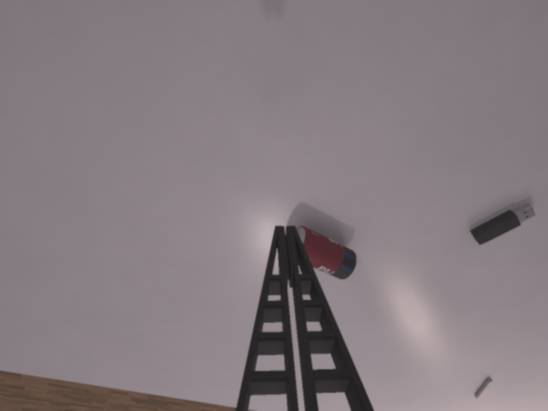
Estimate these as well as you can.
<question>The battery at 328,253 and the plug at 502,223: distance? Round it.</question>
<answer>They're about 14 centimeters apart.</answer>
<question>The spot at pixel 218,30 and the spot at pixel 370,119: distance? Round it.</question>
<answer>They're about 10 centimeters apart.</answer>
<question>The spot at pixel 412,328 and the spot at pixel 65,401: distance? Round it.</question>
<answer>They're about 230 centimeters apart.</answer>
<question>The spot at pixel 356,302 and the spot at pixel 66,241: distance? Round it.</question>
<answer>They're about 26 centimeters apart.</answer>
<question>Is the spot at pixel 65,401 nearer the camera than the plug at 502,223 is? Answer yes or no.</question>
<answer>no</answer>
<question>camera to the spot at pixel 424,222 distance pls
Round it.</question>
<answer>23 centimeters.</answer>
